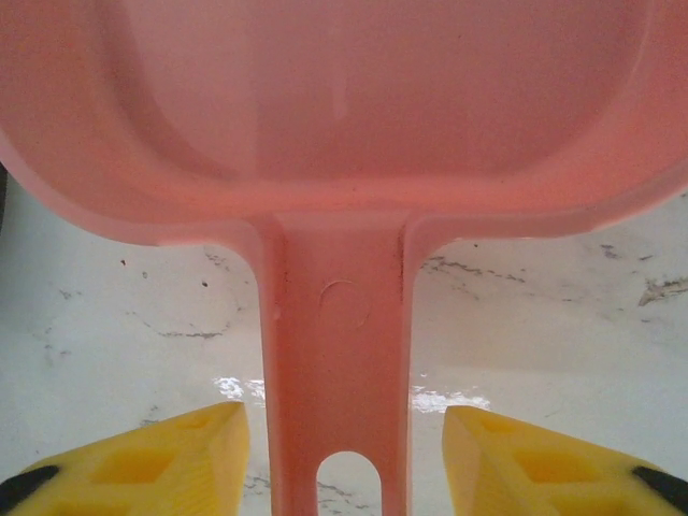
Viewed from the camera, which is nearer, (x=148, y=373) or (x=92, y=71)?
(x=92, y=71)

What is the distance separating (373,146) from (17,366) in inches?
5.00

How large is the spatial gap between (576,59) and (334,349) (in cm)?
8.0

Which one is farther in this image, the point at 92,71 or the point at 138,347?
the point at 138,347

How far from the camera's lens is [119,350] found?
123mm

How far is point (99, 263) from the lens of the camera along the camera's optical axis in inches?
4.58

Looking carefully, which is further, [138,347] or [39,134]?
[138,347]

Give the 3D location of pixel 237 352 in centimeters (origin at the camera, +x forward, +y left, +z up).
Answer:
(11.7, 3.0, -2.5)

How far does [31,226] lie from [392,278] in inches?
4.31

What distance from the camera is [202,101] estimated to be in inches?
3.84

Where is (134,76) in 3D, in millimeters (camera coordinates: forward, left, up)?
(95, 47, 42)

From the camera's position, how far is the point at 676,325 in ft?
0.32

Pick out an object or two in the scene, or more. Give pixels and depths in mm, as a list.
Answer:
- dustpan handle (335, 355): 64 mm

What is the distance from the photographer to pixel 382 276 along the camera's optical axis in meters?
0.06

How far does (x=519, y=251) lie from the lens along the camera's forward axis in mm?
100

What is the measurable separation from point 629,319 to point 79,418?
159 millimetres

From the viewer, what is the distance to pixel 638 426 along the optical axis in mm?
106

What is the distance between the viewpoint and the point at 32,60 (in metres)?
0.08
